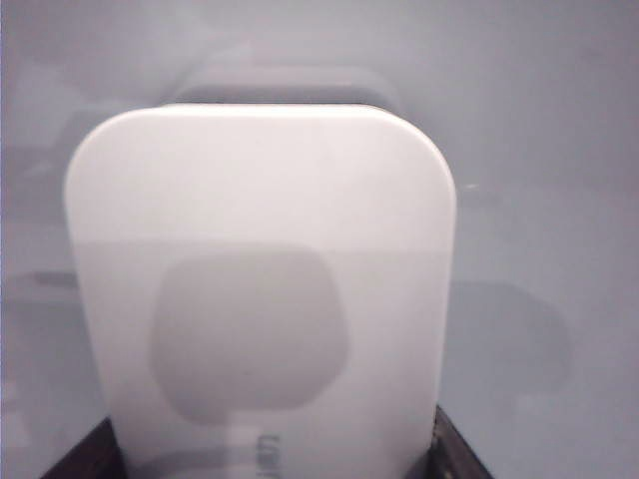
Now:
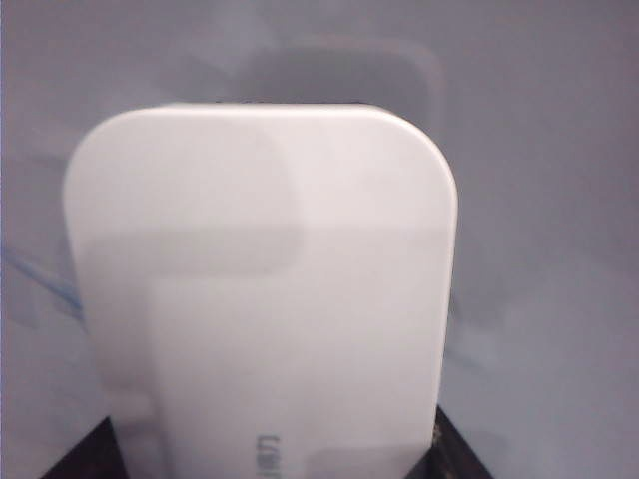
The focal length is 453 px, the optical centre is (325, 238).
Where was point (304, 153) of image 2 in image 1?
moved
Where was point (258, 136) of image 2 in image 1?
moved
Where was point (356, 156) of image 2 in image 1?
moved
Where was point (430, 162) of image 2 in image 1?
moved
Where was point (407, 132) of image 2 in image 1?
on the gripper
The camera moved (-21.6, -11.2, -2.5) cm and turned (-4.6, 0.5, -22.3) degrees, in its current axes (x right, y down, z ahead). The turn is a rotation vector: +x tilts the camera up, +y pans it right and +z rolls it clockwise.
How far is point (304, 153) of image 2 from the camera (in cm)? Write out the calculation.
In image 1: it moved, so can't triangulate
Depth ≈ 7.1 cm
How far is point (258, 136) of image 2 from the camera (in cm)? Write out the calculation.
In image 1: it moved, so can't triangulate
Depth ≈ 7.0 cm
